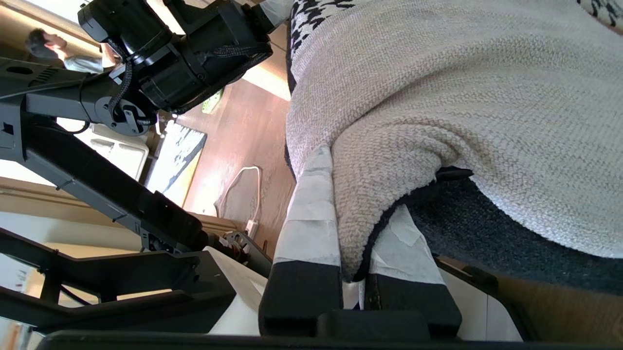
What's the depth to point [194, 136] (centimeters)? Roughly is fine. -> 288 centimeters
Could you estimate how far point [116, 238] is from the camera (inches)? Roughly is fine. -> 53 inches
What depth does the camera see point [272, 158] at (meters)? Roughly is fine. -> 1.72 meters
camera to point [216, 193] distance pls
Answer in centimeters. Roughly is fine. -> 218 centimeters
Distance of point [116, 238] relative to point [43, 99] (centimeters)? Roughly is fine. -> 115 centimeters
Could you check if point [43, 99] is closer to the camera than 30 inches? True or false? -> true
